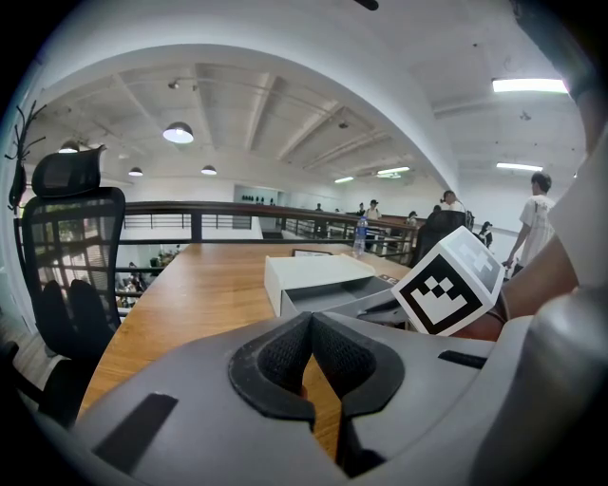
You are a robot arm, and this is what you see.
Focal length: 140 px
Please report the distance between the lens and pixel <213, 228>.
a: 5.35 metres
b: 2.52 metres
Answer:
a: 5.35 metres
How far apart are the box at <313, 270> and pixel <397, 184> in real space, point to point?
a: 12.42 metres
b: 6.33 metres
Answer:
b: 6.33 metres
Camera-to-box at <313, 270> range?
a: 0.56 metres
b: 0.32 metres
Answer:
b: 0.32 metres
Judge whether pixel <422, 285> lies more than 0.061 metres away from the camera.
a: Yes
b: No
Answer:
a: Yes
